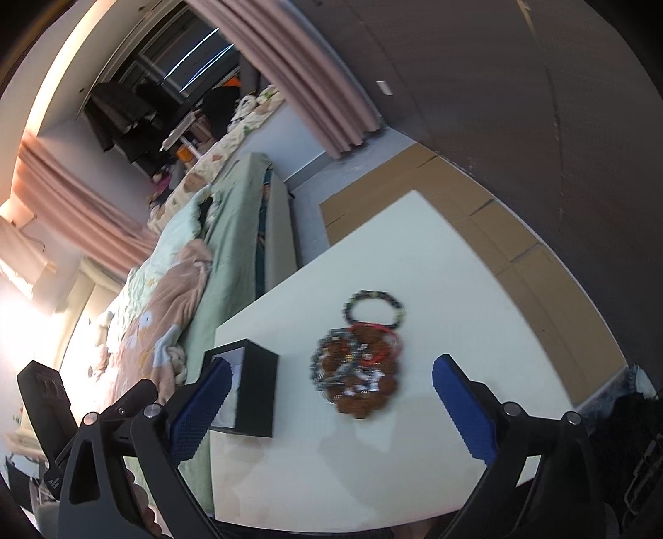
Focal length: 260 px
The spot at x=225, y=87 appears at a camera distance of 157.2 centimeters.
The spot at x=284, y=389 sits 30.0 centimeters from the camera.
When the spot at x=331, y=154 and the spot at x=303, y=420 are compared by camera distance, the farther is the spot at x=331, y=154.
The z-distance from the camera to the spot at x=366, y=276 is 31.7 centimeters.
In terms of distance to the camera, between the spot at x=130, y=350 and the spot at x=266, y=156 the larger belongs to the spot at x=266, y=156.
